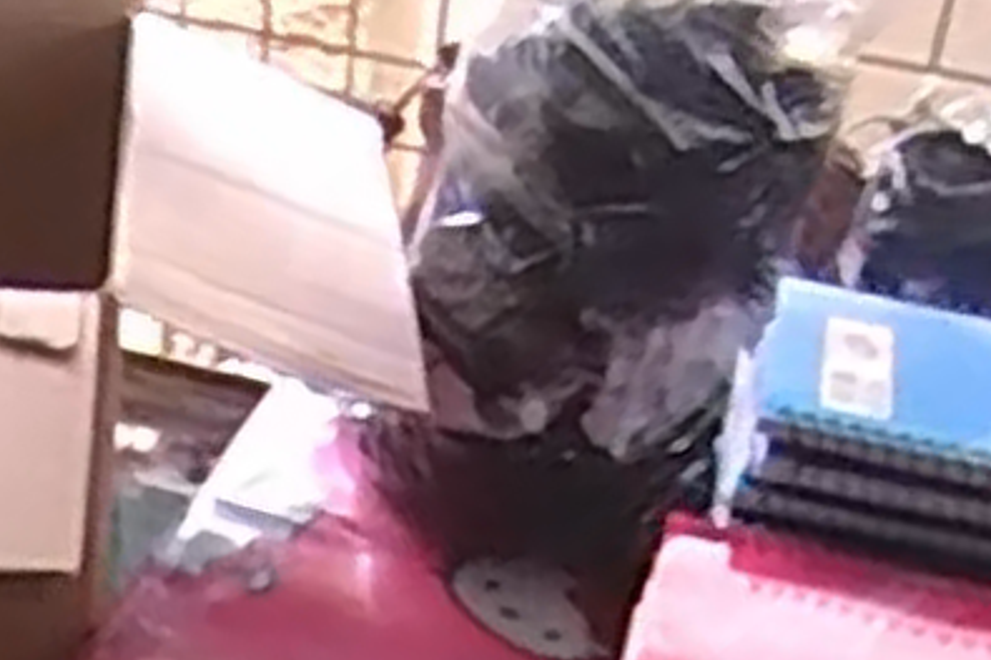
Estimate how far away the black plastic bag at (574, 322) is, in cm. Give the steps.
Opposite edges: (678, 1), (477, 559)
Actual span: about 26.2 cm
Span in the image = sqrt((678 - 477)^2 + (559 - 1)^2) = 593 px
Focal length: about 1870 px
Depth = focal length * actual span / span in the image = 1870 * 26.2 / 593 = 82.6 cm
